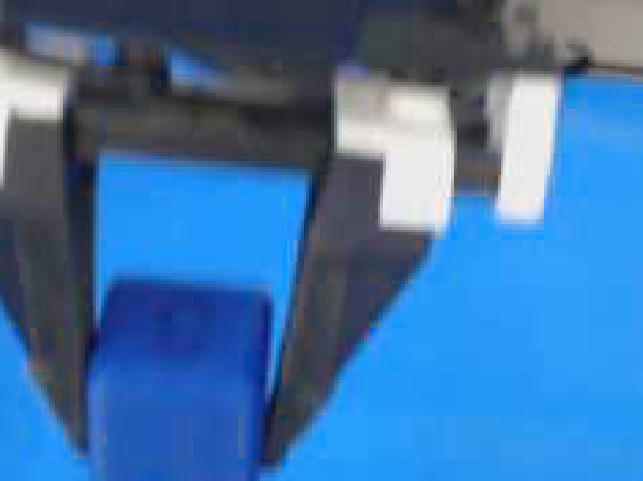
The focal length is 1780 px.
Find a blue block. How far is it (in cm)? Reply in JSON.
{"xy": [181, 353], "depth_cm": 33.5}
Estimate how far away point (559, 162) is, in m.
0.72
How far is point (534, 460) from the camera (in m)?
0.59
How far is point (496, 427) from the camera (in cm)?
60.4
